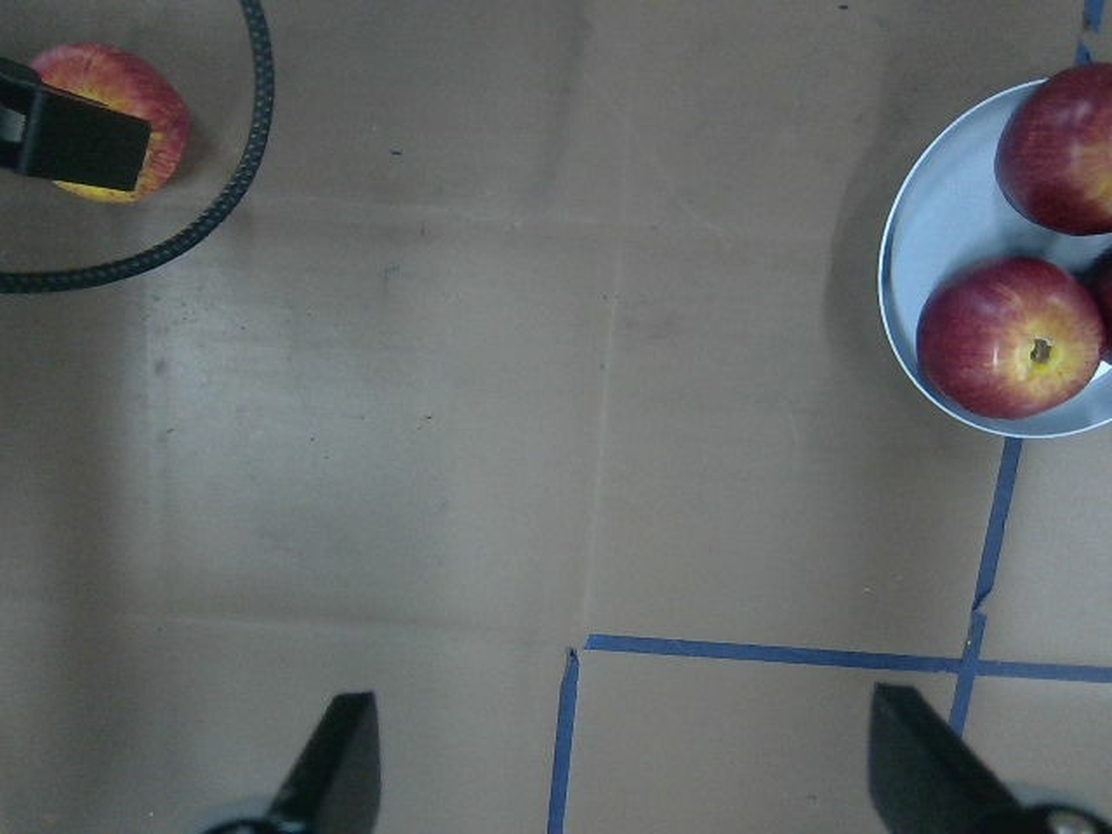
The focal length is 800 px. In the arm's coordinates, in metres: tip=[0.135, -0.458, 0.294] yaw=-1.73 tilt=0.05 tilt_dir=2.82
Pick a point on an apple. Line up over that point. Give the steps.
Apple: pixel (1010, 339)
Spot straight below the gripper: (587, 444)
Error right in the image ≈ 0.194 m
Error up in the image ≈ 0.060 m
Image right, in the arm's axes = (cos(yaw), sin(yaw)) = (cos(-1.73), sin(-1.73)) = (-0.159, -0.987)
Image up, in the arm's axes = (-sin(yaw), cos(yaw)) = (0.987, -0.159)
Move = error right × image right + error up × image up = 0.194 × (-0.159, -0.987) + 0.060 × (0.987, -0.159) = (0.028, -0.201) m
Goal = tip + move = (0.135, -0.458) + (0.028, -0.201) = (0.163, -0.659) m
Distance to move = √(0.028² + (-0.201)²) = 0.203 m
Lined up before moving (within 0.02 m)? 0.203 ≥ 0.02, so no
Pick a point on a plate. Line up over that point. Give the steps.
Plate: pixel (951, 218)
Spot straight below the gripper: (587, 444)
Error right in the image ≈ 0.193 m
Error up in the image ≈ 0.120 m
Image right, in the arm's axes = (cos(yaw), sin(yaw)) = (cos(-1.73), sin(-1.73)) = (-0.159, -0.987)
Image up, in the arm's axes = (-sin(yaw), cos(yaw)) = (0.987, -0.159)
Move = error right × image right + error up × image up = 0.193 × (-0.159, -0.987) + 0.120 × (0.987, -0.159) = (0.088, -0.210) m
Goal = tip + move = (0.135, -0.458) + (0.088, -0.210) = (0.223, -0.668) m
Distance to move = √(0.088² + (-0.210)²) = 0.228 m
Lined up before moving (within 0.02 m)? 0.228 ≥ 0.02, so no
